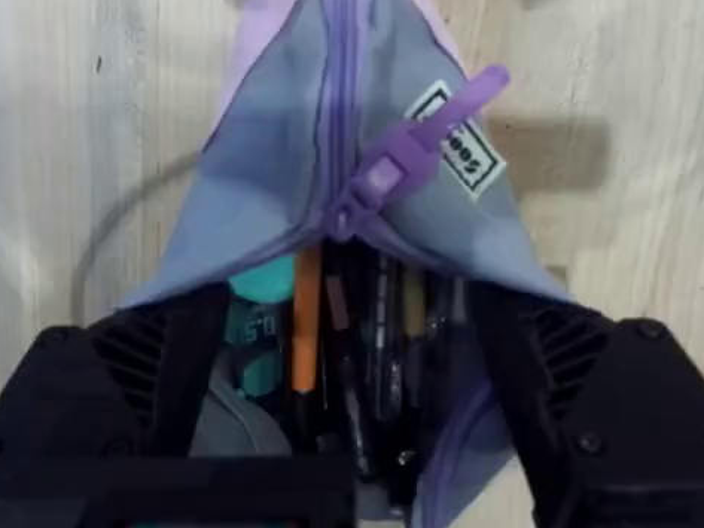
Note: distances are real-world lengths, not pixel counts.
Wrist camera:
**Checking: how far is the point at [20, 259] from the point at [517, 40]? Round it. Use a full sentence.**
Measured point to point, the point at [20, 259] and the point at [517, 40] are 23 centimetres apart.

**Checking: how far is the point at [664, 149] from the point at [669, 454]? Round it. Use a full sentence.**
Measured point to point, the point at [664, 149] and the point at [669, 454] are 16 centimetres apart.

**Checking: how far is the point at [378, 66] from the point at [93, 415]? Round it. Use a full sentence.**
Measured point to point, the point at [378, 66] and the point at [93, 415] are 15 centimetres apart.

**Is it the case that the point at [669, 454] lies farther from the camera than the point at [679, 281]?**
nope

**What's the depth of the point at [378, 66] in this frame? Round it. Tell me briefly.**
The point at [378, 66] is at a depth of 20 centimetres.

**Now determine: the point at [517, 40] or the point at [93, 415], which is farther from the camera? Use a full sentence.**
Comparing how far the point at [517, 40] and the point at [93, 415] are from the camera, the farther is the point at [517, 40].

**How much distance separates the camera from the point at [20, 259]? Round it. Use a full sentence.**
From where the picture was taken, the point at [20, 259] is about 24 centimetres away.

